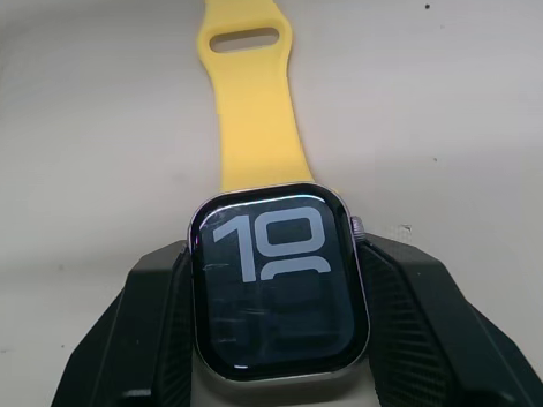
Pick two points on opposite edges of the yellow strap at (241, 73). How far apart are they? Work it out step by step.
Real span ≈ 2.1 cm
Endpoints: (211, 78), (286, 68)
Span in the image = √((286 - 211)² + (78 - 68)²) = 76 px
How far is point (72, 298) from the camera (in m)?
0.10
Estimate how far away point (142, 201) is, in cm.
11.5
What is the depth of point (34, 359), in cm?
9.9
